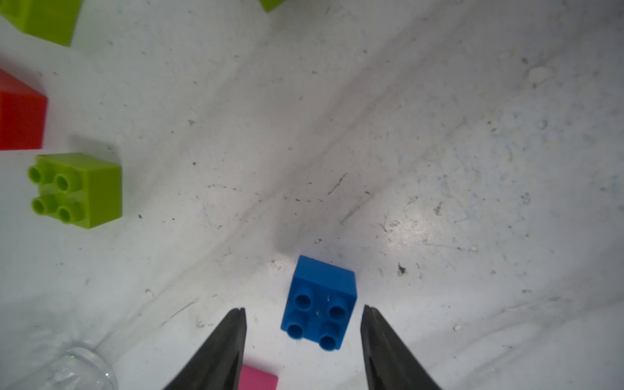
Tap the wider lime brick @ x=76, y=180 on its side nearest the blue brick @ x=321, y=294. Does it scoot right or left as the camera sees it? left
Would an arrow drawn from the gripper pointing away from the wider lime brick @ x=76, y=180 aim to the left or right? right
